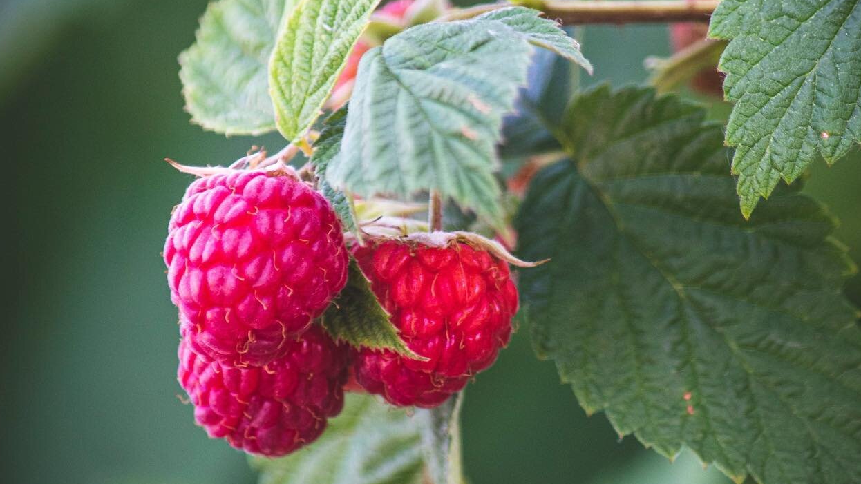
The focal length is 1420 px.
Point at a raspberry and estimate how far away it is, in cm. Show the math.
Pixel: (253, 262)
Endpoints: (223, 357), (279, 177)
Span in the image = √((279 - 223)² + (357 - 177)²) = 189 px
True span ≈ 2.1 cm
Distance from the camera = focal length × true span / span in the image = 1420 × 2.1 / 189 = 15.8 cm
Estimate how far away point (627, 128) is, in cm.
19.2
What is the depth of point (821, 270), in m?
0.18
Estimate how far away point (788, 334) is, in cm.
17.7
